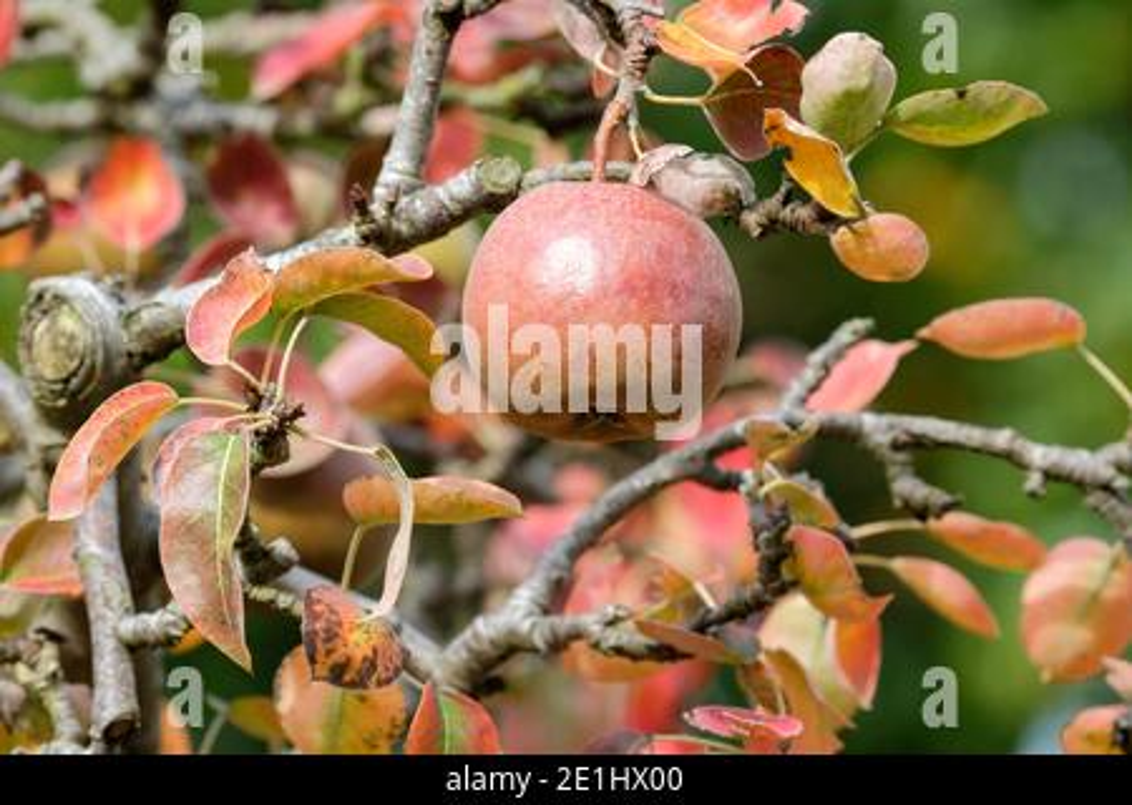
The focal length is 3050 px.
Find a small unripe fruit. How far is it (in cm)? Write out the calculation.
Position in the image: (607, 293)
Edges: (479, 250), (730, 360)
Span in pixels = √((730 − 479)² + (360 − 250)²) = 274 px
Actual span ≈ 6.2 cm
Distance = focal length × actual span ÷ span in pixels = 3050 × 6.2 ÷ 274 = 69.0 cm
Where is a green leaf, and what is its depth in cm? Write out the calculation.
Position in the image: (207, 537)
Edges: (202, 433), (217, 647)
Span in pixels = √((217 − 202)² + (647 − 433)²) = 215 px
Actual span ≈ 4.7 cm
Distance = focal length × actual span ÷ span in pixels = 3050 × 4.7 ÷ 215 = 66.7 cm
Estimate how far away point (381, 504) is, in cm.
74.8
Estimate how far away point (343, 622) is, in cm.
69.4
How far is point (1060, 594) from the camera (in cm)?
86.4
